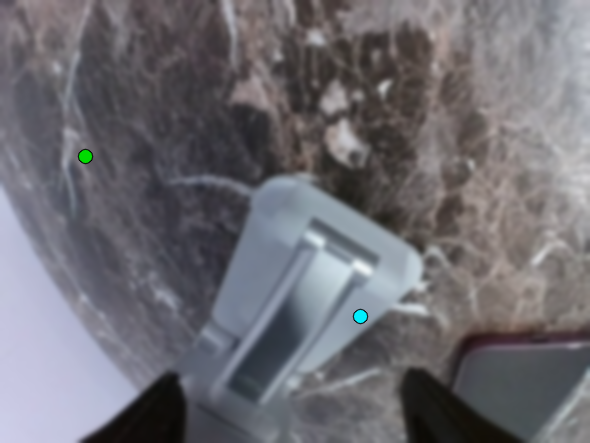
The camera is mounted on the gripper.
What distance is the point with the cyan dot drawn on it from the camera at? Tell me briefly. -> 12.6 cm.
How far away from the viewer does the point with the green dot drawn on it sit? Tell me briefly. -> That's 15.6 cm.
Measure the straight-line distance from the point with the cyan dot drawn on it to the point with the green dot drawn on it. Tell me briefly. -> Somewhere around 17.0 cm.
